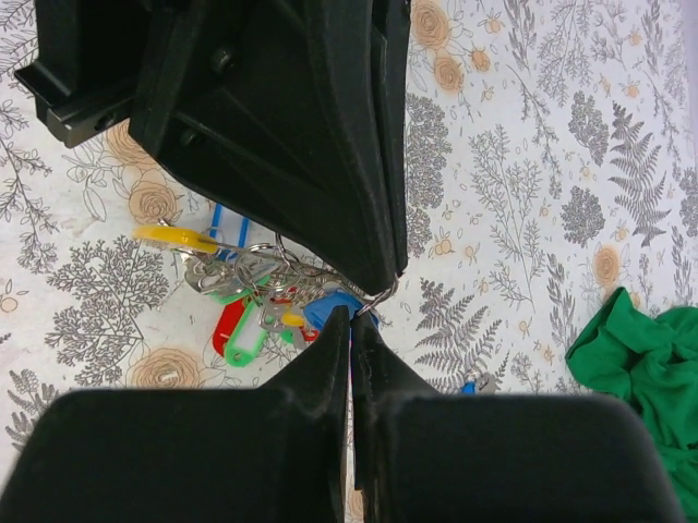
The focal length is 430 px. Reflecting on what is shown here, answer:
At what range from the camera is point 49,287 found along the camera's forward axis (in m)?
0.230

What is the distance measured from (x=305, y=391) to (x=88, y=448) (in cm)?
4.9

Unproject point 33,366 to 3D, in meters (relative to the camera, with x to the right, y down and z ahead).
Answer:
(-0.171, 0.054, 0.226)

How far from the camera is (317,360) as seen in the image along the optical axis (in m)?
0.096

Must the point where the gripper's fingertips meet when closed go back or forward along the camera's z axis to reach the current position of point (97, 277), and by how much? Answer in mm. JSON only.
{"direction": "forward", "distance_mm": 90}

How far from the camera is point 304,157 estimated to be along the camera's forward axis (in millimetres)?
111

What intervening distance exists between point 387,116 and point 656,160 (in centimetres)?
48.9

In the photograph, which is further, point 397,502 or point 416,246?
point 416,246

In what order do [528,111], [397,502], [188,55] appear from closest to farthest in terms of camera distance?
[397,502] → [188,55] → [528,111]

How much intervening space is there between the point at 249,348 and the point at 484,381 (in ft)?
0.663

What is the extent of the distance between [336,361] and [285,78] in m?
0.065

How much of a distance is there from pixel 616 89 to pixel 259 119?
0.467m

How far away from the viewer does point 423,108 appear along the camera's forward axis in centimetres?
33.5

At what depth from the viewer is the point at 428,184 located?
335mm

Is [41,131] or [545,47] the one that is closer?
[41,131]

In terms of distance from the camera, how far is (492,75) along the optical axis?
0.366m

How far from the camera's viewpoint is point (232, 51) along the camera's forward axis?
3.75 inches

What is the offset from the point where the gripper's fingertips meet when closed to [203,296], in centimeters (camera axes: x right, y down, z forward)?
(-9.2, 0.0, 11.4)

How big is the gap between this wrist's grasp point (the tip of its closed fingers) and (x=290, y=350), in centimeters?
14.9

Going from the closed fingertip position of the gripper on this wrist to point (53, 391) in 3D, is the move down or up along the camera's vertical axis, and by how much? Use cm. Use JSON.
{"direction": "down", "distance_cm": 5.0}

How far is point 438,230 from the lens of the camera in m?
0.339

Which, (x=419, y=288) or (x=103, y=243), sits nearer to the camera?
(x=103, y=243)

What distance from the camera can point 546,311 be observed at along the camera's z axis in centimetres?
38.8

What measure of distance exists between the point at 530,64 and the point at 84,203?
376 mm

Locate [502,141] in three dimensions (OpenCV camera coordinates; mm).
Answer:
(130, -109, 369)

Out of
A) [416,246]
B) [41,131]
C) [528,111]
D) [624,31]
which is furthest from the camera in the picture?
[624,31]

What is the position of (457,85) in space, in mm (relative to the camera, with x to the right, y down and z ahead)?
(86, -149, 350)
